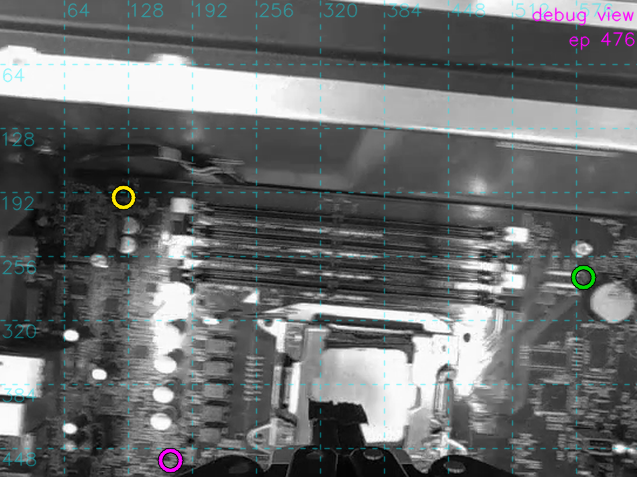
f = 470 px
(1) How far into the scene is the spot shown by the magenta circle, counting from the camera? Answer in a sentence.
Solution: The spot shown by the magenta circle appears at a camera distance of 22.0 centimeters.
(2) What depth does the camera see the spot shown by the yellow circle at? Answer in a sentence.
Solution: The z-distance from the camera to the spot shown by the yellow circle is 22.3 centimeters.
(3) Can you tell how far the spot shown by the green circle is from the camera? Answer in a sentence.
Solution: In camera coordinates, the spot shown by the green circle has a depth of 22.9 centimeters.
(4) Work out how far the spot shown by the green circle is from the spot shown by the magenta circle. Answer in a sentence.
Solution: The distance of the spot shown by the green circle from the spot shown by the magenta circle is about 22.0 centimeters.
